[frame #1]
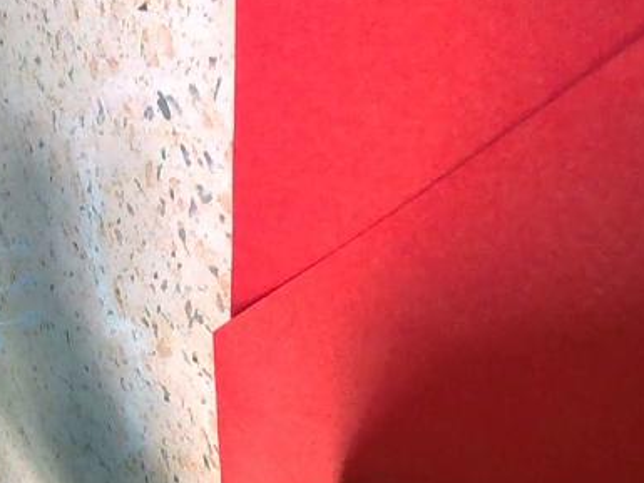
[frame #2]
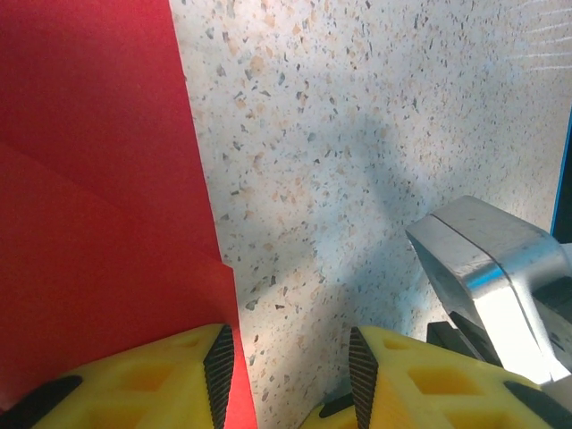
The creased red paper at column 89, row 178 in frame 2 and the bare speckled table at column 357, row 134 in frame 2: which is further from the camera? The bare speckled table
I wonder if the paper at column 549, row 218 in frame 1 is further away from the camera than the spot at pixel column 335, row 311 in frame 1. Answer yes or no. No
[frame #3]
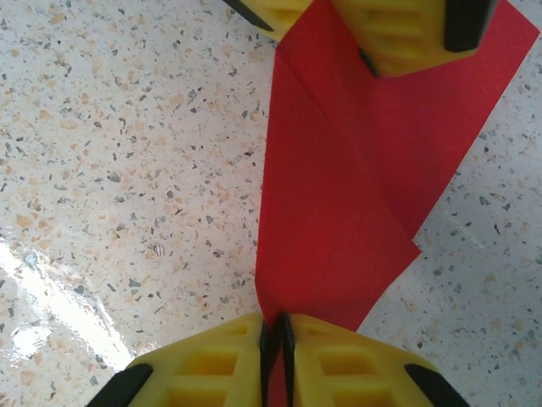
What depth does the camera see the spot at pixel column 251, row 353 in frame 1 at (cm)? 10.4 centimeters
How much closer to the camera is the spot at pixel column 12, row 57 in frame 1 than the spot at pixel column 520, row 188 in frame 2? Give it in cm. 13.9 centimeters
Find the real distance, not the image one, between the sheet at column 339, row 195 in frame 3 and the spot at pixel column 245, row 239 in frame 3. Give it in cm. 3.7 centimeters
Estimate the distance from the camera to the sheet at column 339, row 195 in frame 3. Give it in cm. 11.8 centimeters
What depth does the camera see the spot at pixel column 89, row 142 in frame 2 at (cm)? 6.5 centimeters
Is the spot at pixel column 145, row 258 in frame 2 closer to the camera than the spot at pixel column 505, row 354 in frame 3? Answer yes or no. Yes
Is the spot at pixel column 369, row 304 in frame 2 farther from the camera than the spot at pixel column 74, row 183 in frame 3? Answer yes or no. Yes
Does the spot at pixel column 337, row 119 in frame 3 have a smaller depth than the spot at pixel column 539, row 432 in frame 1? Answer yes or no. No
